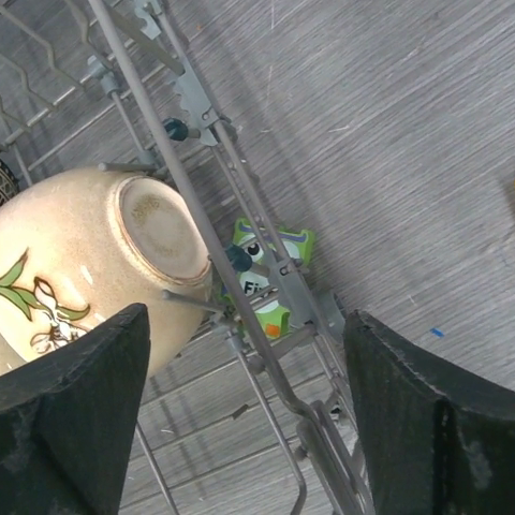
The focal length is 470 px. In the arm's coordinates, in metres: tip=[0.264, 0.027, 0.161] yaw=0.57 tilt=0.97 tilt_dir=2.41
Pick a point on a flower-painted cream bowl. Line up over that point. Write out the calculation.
Flower-painted cream bowl: pixel (91, 244)
Going straight down, the gripper lands at: (332, 302)
Gap right in the picture ~ -0.076 m
Gap up in the picture ~ 0.028 m
Picture right, in the arm's axes = (cos(yaw), sin(yaw)) = (cos(0.57), sin(0.57)) = (0.842, 0.540)
Picture up, in the arm's axes = (-sin(yaw), cos(yaw)) = (-0.540, 0.842)
Move = gap right * picture right + gap up * picture up = -0.076 * (0.842, 0.540) + 0.028 * (-0.540, 0.842) = (-0.079, -0.017) m
Target = tip + move = (0.264, 0.027) + (-0.079, -0.017) = (0.185, 0.010) m
Length of the move = sqrt((-0.079)**2 + (-0.017)**2) = 0.081 m
Already lined up (within 0.02 m)? 0.081 >= 0.02, so no
